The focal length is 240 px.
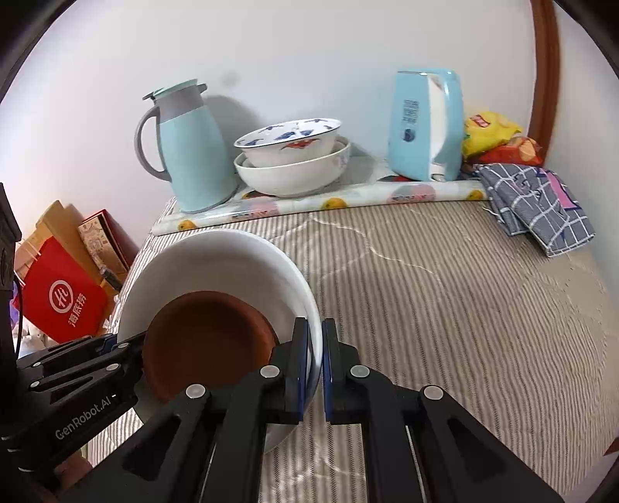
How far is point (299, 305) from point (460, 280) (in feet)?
0.736

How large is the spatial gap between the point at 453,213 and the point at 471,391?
0.875 feet

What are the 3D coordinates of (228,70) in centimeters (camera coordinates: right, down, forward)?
(-16.4, -36.9, 32.0)

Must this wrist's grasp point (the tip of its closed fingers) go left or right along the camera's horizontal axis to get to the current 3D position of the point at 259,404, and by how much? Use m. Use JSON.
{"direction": "left", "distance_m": 0.017}

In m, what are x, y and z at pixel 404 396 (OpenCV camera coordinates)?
(0.030, 0.044, 0.066)

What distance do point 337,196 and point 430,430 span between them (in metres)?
0.326

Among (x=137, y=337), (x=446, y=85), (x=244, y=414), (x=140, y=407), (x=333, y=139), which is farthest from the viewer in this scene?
(x=333, y=139)

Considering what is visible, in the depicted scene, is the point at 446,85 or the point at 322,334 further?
the point at 446,85

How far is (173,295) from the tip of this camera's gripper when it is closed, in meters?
0.096

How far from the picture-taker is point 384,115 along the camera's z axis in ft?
1.352

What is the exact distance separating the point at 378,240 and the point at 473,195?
202 mm

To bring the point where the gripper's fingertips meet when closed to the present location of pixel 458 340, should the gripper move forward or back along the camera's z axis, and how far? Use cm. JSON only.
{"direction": "forward", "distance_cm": 7.5}

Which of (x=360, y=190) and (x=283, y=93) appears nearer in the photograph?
(x=360, y=190)

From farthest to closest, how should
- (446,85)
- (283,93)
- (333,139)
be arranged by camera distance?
1. (283,93)
2. (333,139)
3. (446,85)

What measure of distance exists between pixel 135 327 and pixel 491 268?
37.3cm

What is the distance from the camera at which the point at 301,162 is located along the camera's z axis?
0.295 m

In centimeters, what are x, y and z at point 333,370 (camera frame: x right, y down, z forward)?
(0.7, 3.8, 7.8)

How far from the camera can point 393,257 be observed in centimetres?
28.5

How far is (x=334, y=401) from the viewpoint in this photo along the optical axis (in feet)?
0.220

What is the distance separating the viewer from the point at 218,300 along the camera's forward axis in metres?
0.118

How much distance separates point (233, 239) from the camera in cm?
13.1

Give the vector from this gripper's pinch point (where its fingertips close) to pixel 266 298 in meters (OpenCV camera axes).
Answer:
(-0.029, -0.016, 0.008)

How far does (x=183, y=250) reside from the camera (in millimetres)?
132

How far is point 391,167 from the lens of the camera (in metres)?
0.407

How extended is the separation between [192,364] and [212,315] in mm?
30

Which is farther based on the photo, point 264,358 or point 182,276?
point 182,276

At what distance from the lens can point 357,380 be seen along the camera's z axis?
7.2cm
